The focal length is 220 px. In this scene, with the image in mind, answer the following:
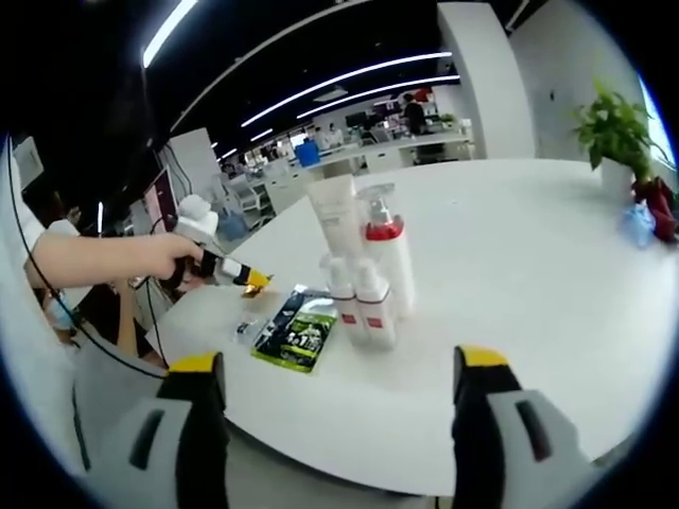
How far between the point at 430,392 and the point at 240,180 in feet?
12.294

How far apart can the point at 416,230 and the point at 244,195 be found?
3.455m

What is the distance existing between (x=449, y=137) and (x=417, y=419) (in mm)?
2878

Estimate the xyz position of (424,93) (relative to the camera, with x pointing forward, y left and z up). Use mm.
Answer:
(3933, -2043, 3743)

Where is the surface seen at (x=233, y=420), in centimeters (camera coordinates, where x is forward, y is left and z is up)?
(19.3, 12.8, -20.6)

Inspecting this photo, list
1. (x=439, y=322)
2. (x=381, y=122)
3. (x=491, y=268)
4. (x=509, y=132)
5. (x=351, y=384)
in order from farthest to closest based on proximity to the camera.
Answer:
(x=381, y=122)
(x=509, y=132)
(x=491, y=268)
(x=439, y=322)
(x=351, y=384)

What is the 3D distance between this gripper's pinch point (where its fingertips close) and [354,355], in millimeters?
137

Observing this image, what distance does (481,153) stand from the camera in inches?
82.92

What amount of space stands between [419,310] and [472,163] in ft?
2.951

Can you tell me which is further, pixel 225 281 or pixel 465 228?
pixel 465 228

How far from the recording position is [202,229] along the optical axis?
0.953 ft

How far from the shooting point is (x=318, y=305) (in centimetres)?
34.1

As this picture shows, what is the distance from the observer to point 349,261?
0.694 ft

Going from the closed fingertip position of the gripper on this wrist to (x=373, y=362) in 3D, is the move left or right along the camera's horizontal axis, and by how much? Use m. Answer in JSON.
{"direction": "right", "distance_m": 0.030}

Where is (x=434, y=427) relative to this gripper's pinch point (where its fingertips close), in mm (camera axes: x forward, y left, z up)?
(12, -76, -103)

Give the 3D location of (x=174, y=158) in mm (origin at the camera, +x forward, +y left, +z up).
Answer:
(3164, 3174, 1840)

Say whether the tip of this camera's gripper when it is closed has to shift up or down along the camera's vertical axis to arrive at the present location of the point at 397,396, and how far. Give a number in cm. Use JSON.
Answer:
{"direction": "down", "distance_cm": 8.8}

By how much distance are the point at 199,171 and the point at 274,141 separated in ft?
6.784

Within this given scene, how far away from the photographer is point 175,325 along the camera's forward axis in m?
0.421

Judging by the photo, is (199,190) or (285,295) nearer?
(285,295)

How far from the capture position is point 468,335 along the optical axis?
0.697 feet

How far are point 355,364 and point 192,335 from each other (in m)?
0.352

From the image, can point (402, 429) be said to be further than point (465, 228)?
No

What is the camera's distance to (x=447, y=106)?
3.884 metres

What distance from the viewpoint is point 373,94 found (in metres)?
4.276

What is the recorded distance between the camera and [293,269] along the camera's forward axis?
0.476m

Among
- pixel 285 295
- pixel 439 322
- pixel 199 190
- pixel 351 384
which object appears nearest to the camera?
pixel 351 384
